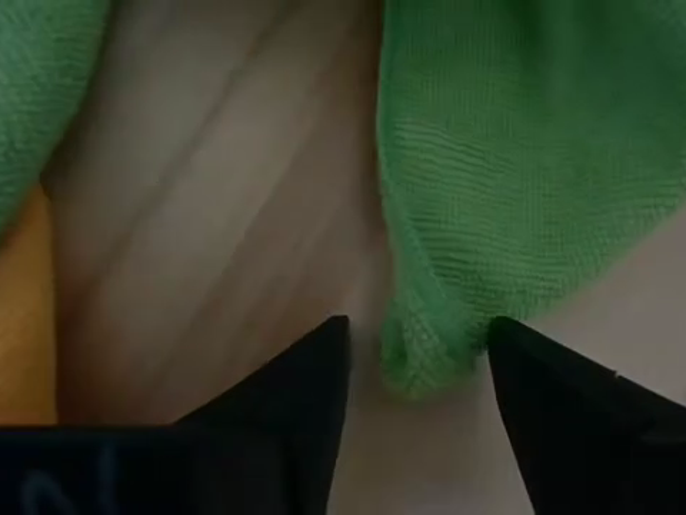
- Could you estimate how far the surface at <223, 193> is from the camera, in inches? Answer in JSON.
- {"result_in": 4.2}
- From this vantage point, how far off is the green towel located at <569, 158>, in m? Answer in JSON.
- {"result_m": 0.114}
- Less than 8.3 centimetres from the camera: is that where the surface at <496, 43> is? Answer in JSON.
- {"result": false}
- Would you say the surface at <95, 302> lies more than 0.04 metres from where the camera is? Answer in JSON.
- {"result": true}
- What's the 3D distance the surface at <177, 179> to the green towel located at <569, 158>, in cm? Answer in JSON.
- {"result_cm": 9.5}
